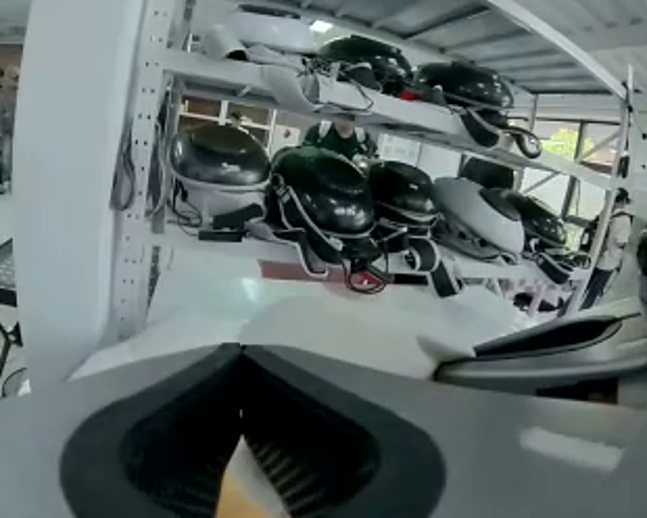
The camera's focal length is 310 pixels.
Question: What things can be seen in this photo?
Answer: A metal shelving rack, rounded black and white devices with straps and cables, a white pillar, windows, people in the background and a dark gripper part in front.

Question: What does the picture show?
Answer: It shows a close view past a dark gripper part towards a white metal rack filled with rounded, shiny black and white devices in a bright indoor space.

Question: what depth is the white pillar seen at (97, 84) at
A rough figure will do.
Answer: 42 cm.

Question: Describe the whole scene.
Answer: A white metal rack holds two rows of glossy, rounded black and white devices with straps and cables hanging off them. People and bright windows are visible behind the rack, and a wide white pillar stands on the left. In the foreground is a grey surface with a dark, pointed opening that looks like part of the gripper.

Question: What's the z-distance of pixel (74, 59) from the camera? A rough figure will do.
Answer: 38 cm.

